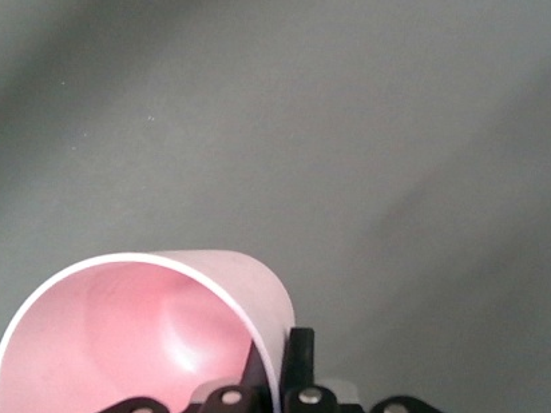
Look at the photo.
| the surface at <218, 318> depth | 21.7 cm. |
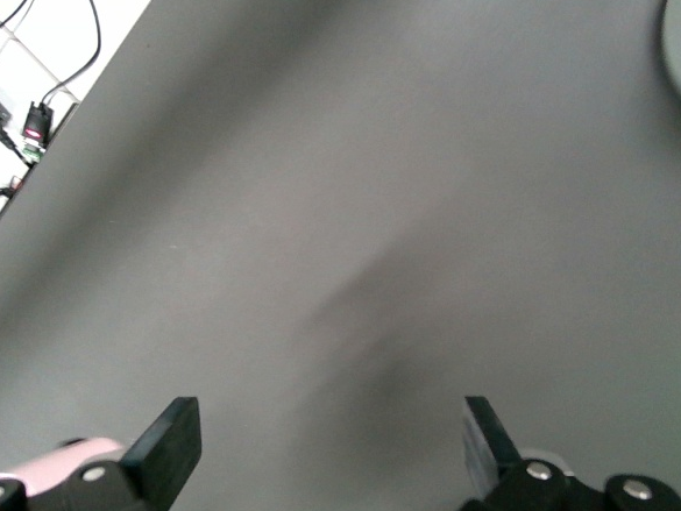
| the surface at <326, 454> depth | 75.2 cm. |
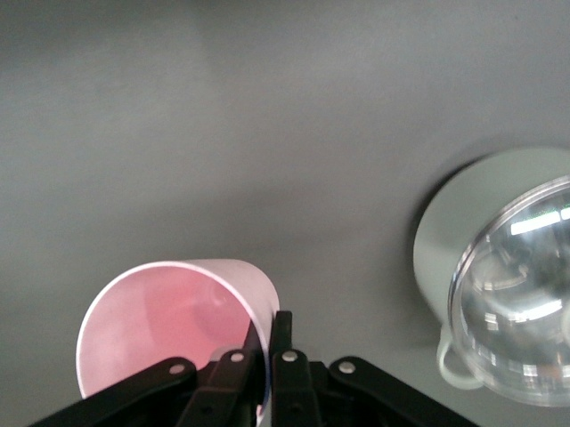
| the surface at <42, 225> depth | 46.1 cm. |
